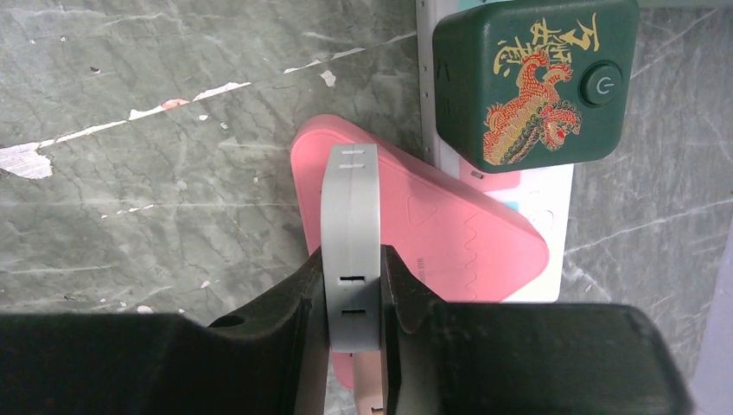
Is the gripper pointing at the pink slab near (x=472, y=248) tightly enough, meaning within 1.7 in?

Nope.

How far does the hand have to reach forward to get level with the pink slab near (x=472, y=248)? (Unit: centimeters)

1.8 cm.

